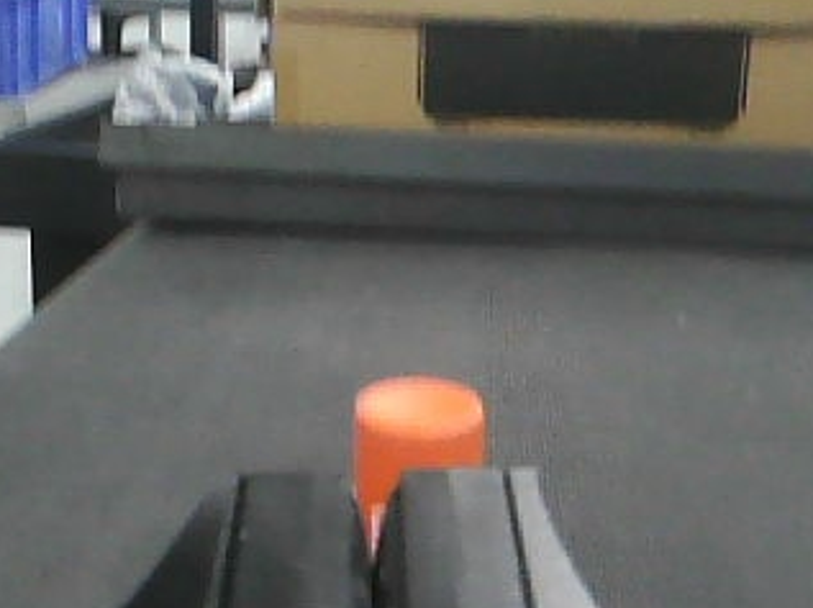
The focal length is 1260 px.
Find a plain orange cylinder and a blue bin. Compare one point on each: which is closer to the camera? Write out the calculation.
Plain orange cylinder: at (416, 422), depth ≈ 42.3 cm
Blue bin: at (16, 3), depth ≈ 155.1 cm
Compare the depths: 42.3 < 155.1
Answer: plain orange cylinder
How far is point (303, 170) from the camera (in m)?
0.936
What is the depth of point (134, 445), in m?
0.595
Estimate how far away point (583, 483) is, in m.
0.557
